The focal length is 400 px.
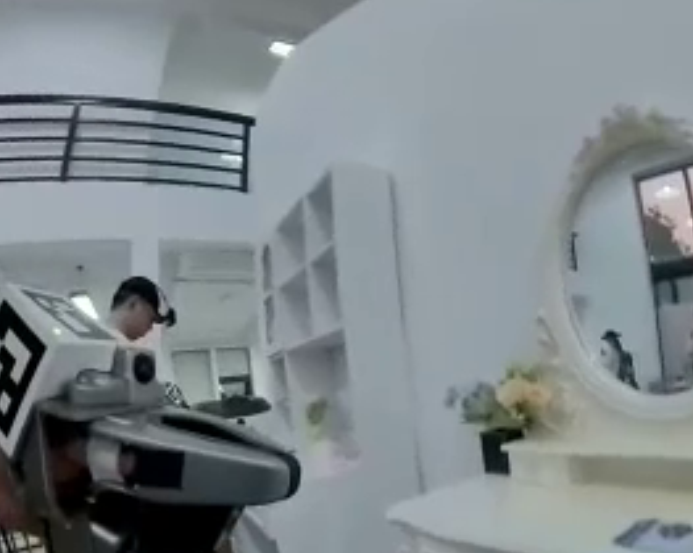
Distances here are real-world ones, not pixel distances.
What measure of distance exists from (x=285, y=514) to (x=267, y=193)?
2.604 meters

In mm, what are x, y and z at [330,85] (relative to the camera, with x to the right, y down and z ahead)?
(-136, -1127, 2476)

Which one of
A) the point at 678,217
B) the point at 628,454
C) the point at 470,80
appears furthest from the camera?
the point at 470,80

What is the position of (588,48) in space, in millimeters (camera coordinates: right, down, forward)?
(585, -666, 941)

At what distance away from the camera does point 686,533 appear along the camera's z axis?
344mm

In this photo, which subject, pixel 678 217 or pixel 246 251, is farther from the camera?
pixel 246 251

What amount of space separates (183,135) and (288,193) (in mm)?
1786

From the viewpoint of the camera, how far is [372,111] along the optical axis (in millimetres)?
1981

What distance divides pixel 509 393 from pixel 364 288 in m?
0.789

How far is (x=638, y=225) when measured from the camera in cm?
77.9

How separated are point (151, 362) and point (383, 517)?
134.6cm

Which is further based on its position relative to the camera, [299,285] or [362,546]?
[299,285]

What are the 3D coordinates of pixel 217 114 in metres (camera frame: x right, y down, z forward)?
(-1.292, -1.584, 4.163)

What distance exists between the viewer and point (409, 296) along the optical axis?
157.8 centimetres

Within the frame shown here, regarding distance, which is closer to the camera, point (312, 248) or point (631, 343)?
point (631, 343)

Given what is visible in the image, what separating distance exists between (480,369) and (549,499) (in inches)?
21.76

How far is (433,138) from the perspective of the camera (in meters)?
1.533

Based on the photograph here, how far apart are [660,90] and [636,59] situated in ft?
0.401

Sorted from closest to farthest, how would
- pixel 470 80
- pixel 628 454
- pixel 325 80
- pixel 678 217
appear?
pixel 628 454, pixel 678 217, pixel 470 80, pixel 325 80

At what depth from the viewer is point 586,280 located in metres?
0.883

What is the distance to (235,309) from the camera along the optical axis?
14.496 ft

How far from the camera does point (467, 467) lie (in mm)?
1182

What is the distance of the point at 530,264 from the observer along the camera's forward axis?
3.435 feet
